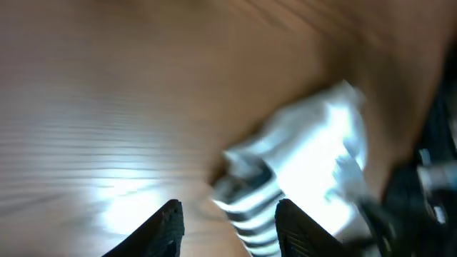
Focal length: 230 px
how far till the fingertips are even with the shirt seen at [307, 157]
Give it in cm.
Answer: About 16.2cm, forward only.
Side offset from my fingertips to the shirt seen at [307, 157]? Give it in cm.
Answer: Maybe 9.2cm right.
